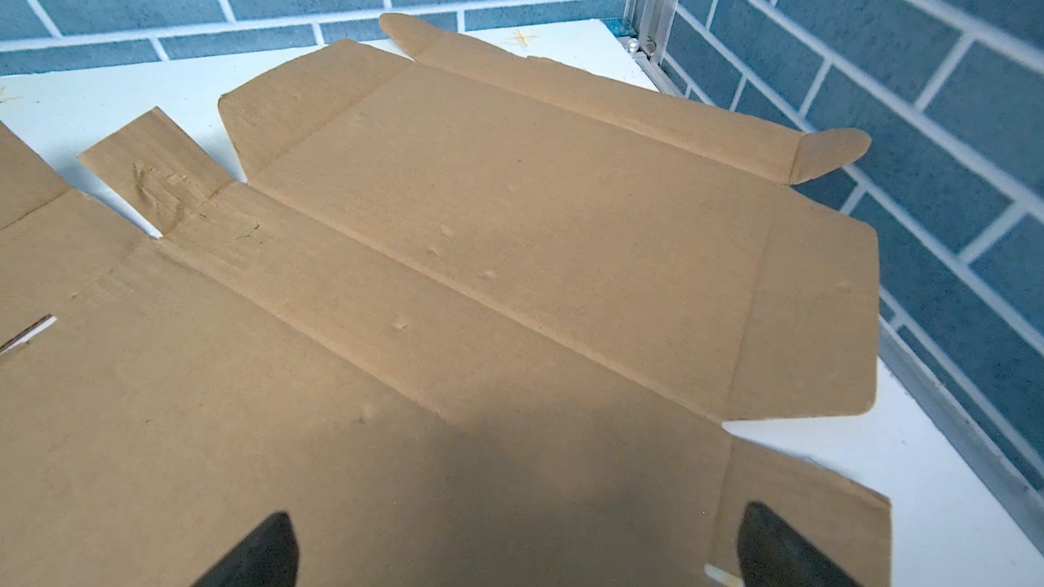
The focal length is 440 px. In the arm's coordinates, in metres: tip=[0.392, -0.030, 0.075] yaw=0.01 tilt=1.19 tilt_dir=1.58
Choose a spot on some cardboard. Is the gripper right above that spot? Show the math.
Cardboard: at (440, 341)
Going straight down, the gripper lands at: (506, 585)
Gap right in the picture ≈ -0.028 m
Gap up in the picture ≈ 0.084 m
Picture right, in the arm's axes = (cos(yaw), sin(yaw)) = (cos(0.01), sin(0.01)) = (1.000, 0.010)
Picture up, in the arm's axes = (-sin(yaw), cos(yaw)) = (-0.010, 1.000)
Move = gap right × picture right + gap up × picture up = -0.028 × (1.000, 0.010) + 0.084 × (-0.010, 1.000) = (-0.029, 0.084) m
Target = tip + move = (0.392, -0.030) + (-0.029, 0.084) = (0.363, 0.054) m
Distance to move = √((-0.029)² + 0.084²) = 0.089 m
Lined up (within 0.02 m)? 0.089 ≥ 0.02, so no
